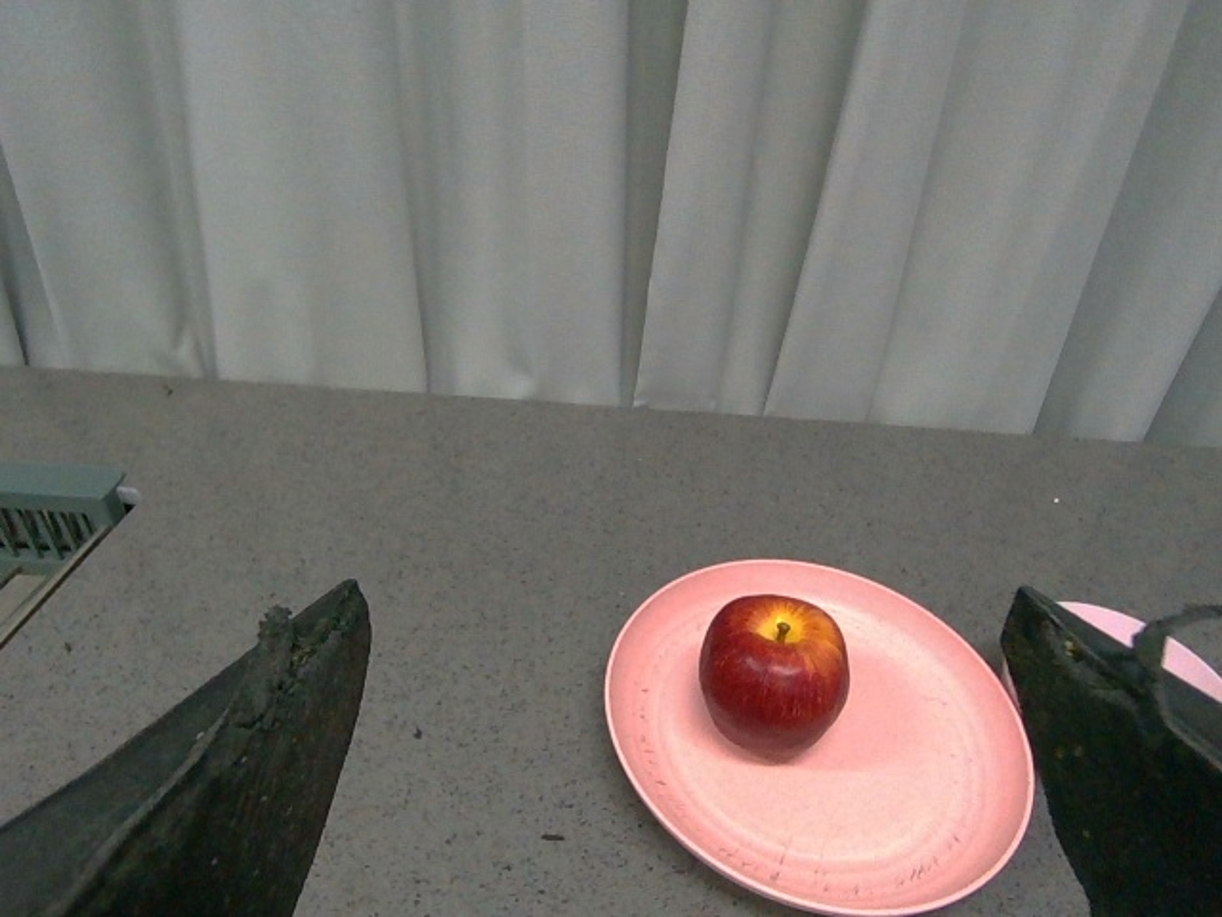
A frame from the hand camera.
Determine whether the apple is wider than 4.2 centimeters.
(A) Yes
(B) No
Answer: (A)
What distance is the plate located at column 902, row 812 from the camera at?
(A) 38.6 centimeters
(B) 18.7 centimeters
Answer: (A)
